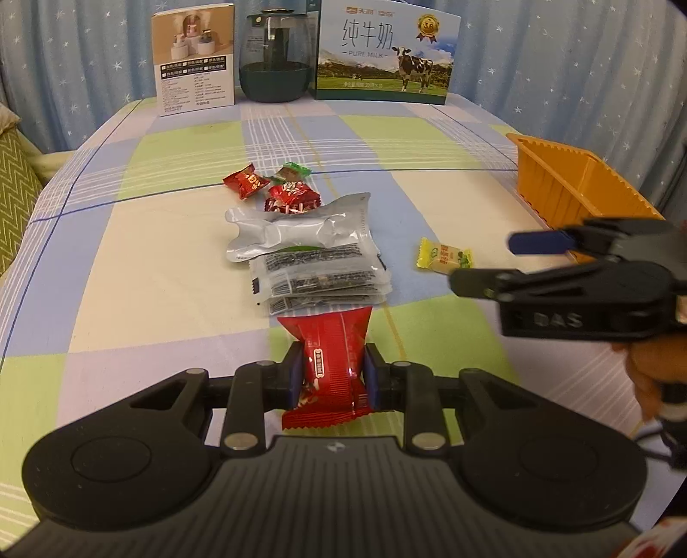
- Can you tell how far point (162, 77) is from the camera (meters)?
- 0.389m
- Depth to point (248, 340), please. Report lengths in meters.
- 0.185m
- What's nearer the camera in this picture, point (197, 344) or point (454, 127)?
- point (197, 344)
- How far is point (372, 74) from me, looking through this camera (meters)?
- 0.495m
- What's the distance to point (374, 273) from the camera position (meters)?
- 0.207m
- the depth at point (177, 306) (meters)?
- 0.195m
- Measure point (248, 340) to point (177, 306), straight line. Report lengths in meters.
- 0.057m
